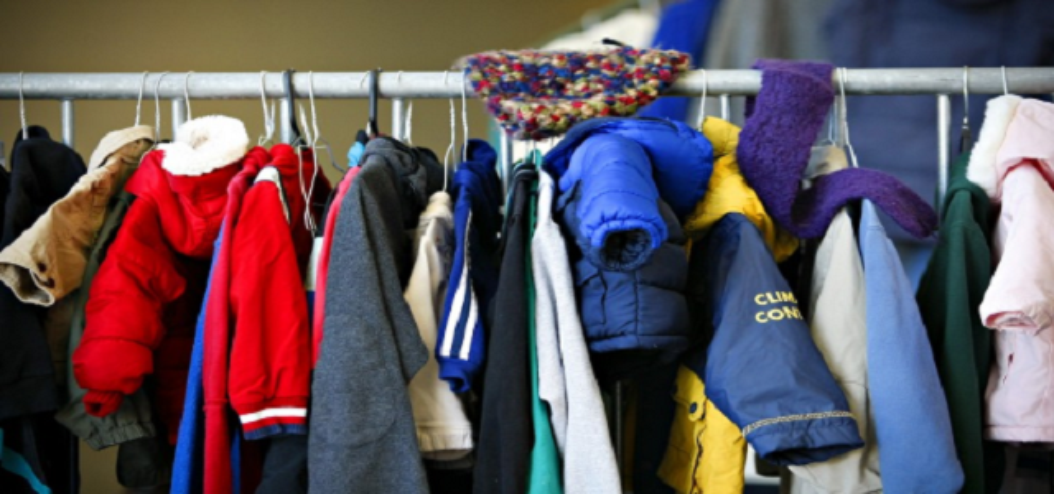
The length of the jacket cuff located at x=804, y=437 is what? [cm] Approximately 11 centimeters.
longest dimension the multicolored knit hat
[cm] 25 centimeters end to end.
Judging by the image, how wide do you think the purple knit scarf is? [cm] Maybe 14 centimeters.
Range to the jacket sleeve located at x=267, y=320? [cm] That's 157 centimeters.
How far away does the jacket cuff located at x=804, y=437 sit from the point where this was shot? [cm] Somewhere near 151 centimeters.
